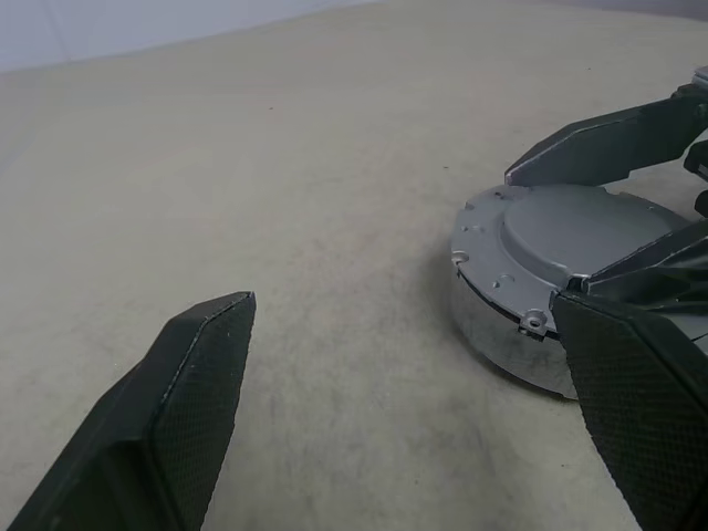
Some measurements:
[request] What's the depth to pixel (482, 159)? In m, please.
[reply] About 0.270 m.
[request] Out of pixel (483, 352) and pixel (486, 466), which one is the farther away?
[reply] Pixel (483, 352).
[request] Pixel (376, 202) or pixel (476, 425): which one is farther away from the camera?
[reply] Pixel (376, 202).
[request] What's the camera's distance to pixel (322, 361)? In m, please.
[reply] About 0.161 m.
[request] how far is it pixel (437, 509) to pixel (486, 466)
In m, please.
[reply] About 0.020 m.
